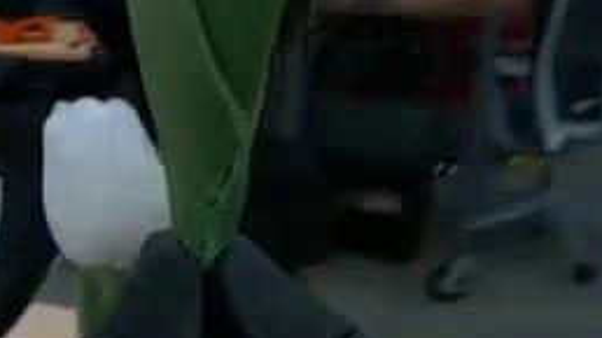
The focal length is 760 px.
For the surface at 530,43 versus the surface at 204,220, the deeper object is the surface at 530,43.
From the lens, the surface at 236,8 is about 0.11 m away.
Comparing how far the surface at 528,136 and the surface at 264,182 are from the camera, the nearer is the surface at 264,182.
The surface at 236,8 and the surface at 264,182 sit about 0.13 m from each other.
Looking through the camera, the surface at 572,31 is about 2.69 m away.
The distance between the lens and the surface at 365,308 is 2.48 m.
